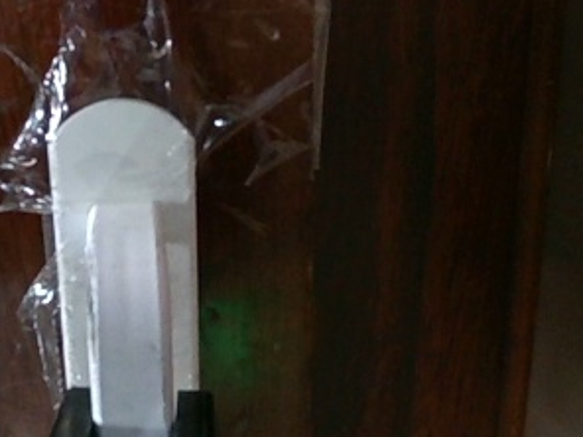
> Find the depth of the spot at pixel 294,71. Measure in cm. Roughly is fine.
The spot at pixel 294,71 sits about 15 cm away.
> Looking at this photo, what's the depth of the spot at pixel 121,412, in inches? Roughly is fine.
6 in, roughly.
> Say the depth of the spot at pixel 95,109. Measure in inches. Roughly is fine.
It's 6 in away.
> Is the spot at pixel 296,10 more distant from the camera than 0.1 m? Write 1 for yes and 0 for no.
1
